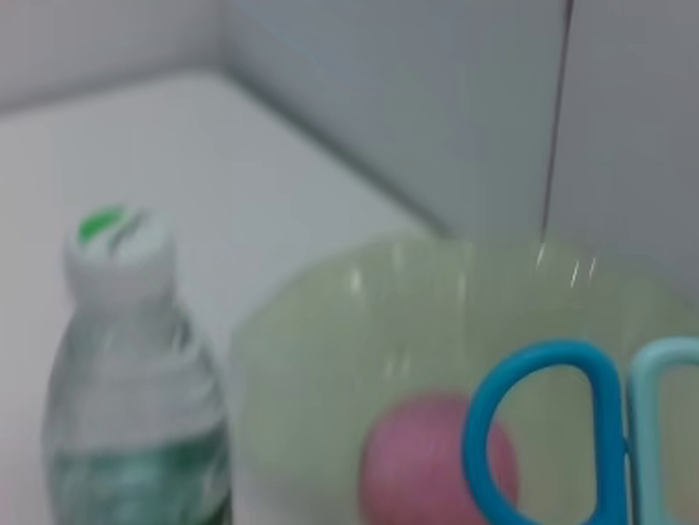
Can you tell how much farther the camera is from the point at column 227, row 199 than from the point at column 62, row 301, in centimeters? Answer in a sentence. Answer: That's about 9.3 centimeters.
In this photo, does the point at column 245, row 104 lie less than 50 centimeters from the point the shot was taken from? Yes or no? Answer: No
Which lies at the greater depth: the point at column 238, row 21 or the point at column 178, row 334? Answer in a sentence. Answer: The point at column 238, row 21 is deeper.
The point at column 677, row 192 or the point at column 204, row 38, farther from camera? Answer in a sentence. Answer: The point at column 204, row 38 is the farther one.
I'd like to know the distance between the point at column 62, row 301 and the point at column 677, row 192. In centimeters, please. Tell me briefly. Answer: Close to 32.8 centimeters.
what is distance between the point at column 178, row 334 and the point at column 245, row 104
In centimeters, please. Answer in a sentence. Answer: My estimate is 50.2 centimeters.
